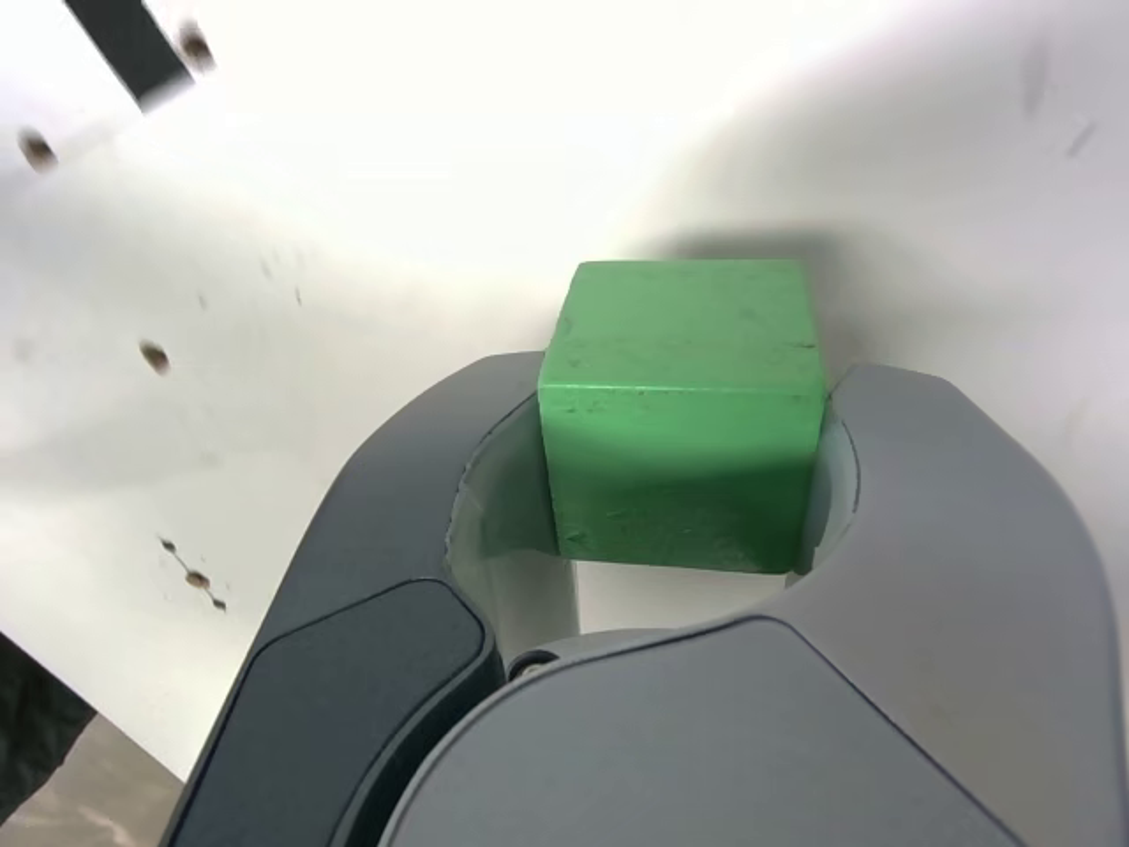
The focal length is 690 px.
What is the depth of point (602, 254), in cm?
18.1
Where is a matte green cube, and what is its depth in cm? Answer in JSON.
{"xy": [687, 413], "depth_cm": 9.5}
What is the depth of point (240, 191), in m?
0.189
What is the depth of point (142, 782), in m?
2.857
